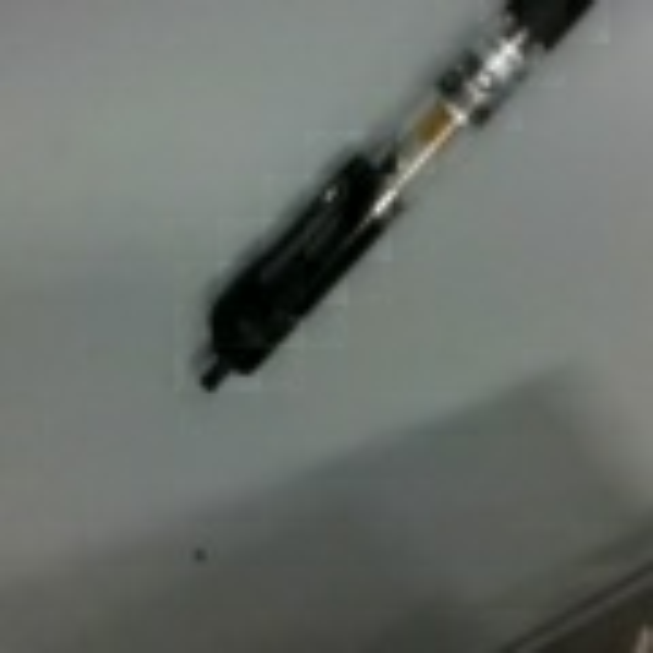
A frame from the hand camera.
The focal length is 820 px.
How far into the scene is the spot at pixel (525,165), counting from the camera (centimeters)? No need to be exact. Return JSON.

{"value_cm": 17}

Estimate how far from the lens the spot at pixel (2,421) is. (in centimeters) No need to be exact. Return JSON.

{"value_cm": 19}

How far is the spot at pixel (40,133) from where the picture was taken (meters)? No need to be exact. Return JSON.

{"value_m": 0.16}

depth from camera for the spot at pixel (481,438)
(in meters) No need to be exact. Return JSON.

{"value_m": 0.19}

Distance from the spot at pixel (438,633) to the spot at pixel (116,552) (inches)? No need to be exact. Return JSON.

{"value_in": 3}

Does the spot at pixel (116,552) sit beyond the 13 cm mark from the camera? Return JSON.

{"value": true}

